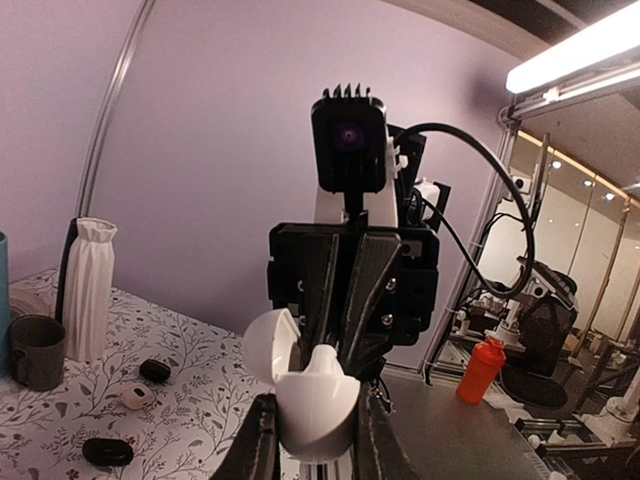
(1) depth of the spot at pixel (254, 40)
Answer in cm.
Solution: 75.6 centimeters
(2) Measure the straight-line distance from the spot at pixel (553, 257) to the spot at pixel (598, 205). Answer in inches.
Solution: 40.0 inches
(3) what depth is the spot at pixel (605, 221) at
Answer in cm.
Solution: 351.5 centimeters
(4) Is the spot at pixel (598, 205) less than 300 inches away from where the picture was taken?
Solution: yes
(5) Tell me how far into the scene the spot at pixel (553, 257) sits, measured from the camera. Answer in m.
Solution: 3.597 meters
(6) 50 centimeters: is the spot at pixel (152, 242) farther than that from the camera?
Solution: yes
